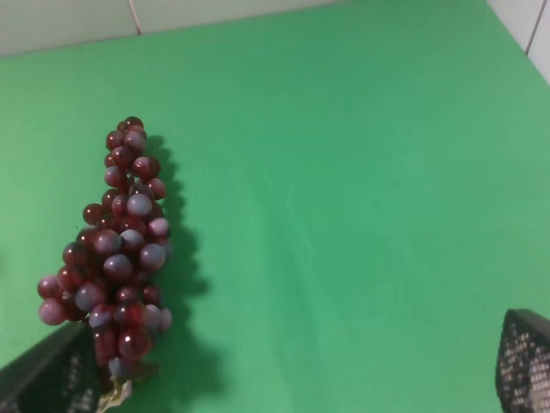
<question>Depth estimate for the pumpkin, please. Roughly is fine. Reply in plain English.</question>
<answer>I don't see the pumpkin anywhere in the frame.</answer>
<question>i need the depth for the surface at x=204, y=115
Roughly is fine. Reply in plain English.</question>
<answer>The camera depth at the surface at x=204, y=115 is 21 inches.</answer>
<question>Give the 3D distance separating the surface at x=520, y=89 and the grapes at x=120, y=249. Roughly is fine. Reply in plain English.</question>
<answer>The segment joining the surface at x=520, y=89 and the grapes at x=120, y=249 has a length of 16 inches.</answer>
